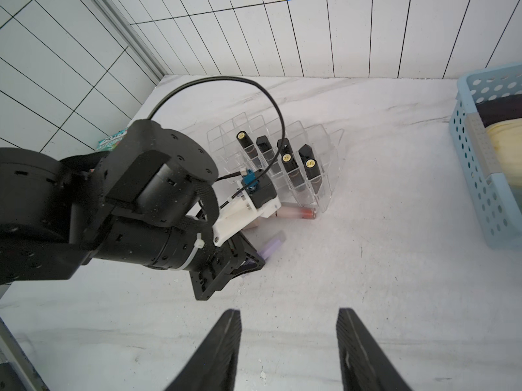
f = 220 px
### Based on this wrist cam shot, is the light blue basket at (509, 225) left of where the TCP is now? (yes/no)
No.

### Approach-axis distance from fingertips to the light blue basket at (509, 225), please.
0.122m.

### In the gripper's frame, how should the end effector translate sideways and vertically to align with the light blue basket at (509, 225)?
0.220m to the right; 0.035m down.

